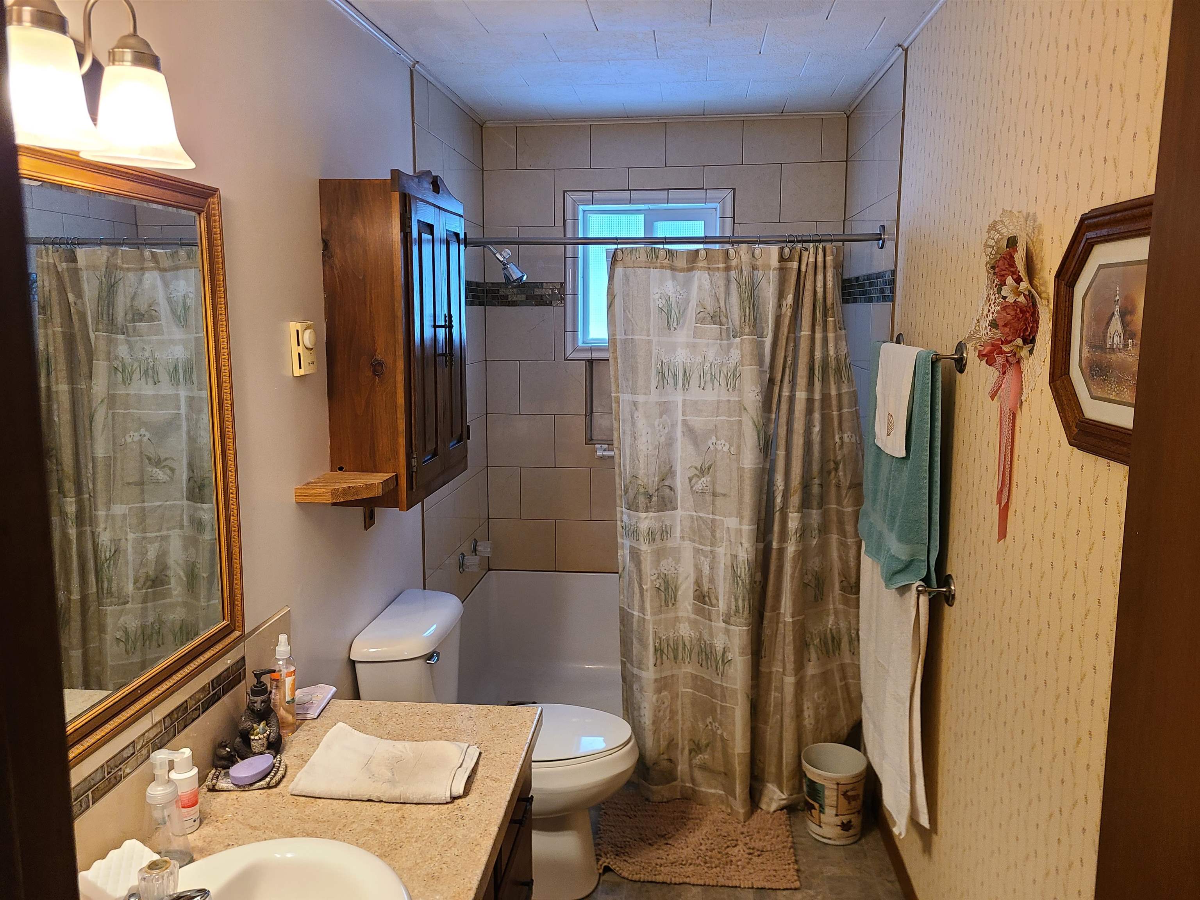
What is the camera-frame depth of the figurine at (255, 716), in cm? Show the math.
Opposite edges: (266, 669), (274, 757)
Actual span parallel to the image plane ≈ 17.2 cm
Span in pixels = sqrt((274 - 266)^2 + (757 - 669)^2) = 88 px
Focal length ≈ 900 px
Depth = focal length * actual span / span in pixels = 900 * 17.2 / 88 = 175.9 cm
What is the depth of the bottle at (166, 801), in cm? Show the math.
Opposite edges: (160, 749), (180, 866)
Actual span parallel to the image plane ≈ 18.6 cm
Span in pixels = sqrt((180 - 160)^2 + (866 - 749)^2) = 119 px
Depth = focal length * actual span / span in pixels = 900 * 18.6 / 119 = 140.7 cm
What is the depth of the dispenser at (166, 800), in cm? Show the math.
Opposite edges: (159, 749), (180, 866)
Actual span parallel to the image plane ≈ 18.6 cm
Span in pixels = sqrt((180 - 159)^2 + (866 - 749)^2) = 119 px
Depth = focal length * actual span / span in pixels = 900 * 18.6 / 119 = 140.7 cm
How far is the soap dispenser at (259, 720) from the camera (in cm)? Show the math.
Opposite edges: (255, 671), (262, 754)
Actual span parallel to the image plane ≈ 16.2 cm
Span in pixels = sqrt((262 - 255)^2 + (754 - 671)^2) = 83 px
Depth = focal length * actual span / span in pixels = 900 * 16.2 / 83 = 175.7 cm
